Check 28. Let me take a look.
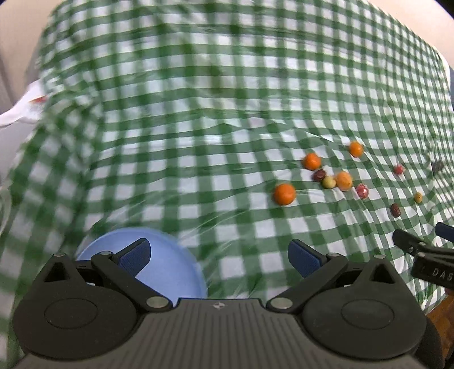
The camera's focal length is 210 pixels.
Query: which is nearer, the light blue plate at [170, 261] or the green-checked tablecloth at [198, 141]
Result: The light blue plate.
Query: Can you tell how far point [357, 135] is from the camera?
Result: About 50.9 cm.
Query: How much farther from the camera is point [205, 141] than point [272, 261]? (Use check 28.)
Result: About 15.2 cm.
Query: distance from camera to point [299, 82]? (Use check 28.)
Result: About 49.6 cm.
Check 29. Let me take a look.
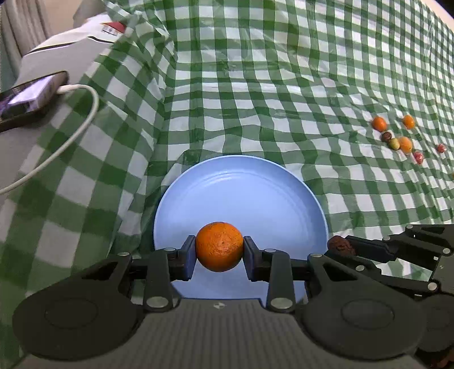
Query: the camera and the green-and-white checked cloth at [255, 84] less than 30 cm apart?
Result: No.
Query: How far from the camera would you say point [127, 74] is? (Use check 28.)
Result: About 41.7 cm.
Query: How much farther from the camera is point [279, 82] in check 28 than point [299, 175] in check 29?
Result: 19.5 cm.
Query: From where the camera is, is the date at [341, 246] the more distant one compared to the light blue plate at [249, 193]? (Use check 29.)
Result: No.
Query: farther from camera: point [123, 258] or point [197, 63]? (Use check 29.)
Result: Point [197, 63].
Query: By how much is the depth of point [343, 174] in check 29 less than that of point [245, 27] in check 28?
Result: 10.7 cm.
